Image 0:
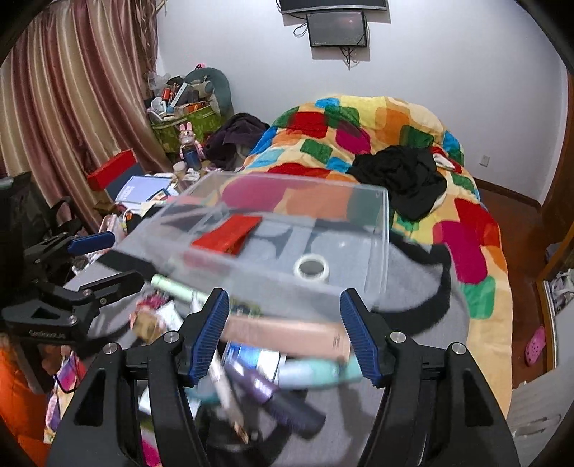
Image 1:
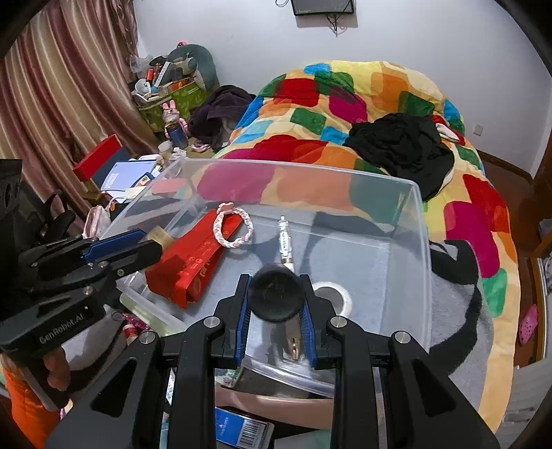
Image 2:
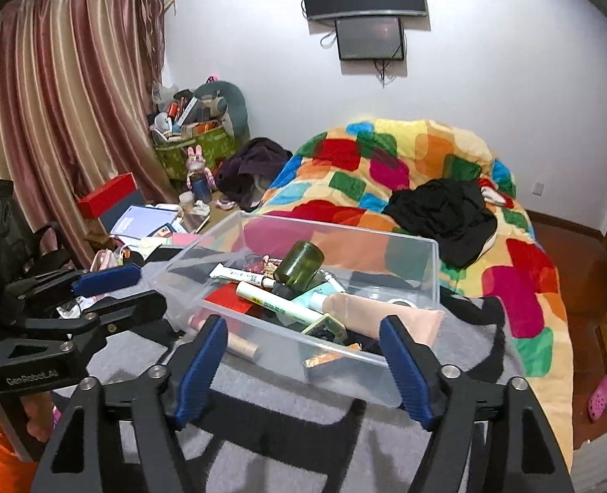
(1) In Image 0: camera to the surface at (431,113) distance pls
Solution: 65.0 cm
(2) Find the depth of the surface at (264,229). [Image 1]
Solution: 23.3 cm
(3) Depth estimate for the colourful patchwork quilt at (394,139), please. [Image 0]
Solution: 69.0 cm
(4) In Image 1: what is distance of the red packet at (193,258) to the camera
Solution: 18.8 cm
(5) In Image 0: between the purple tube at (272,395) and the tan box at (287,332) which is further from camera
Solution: the tan box
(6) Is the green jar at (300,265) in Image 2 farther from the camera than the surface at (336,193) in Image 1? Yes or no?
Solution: yes
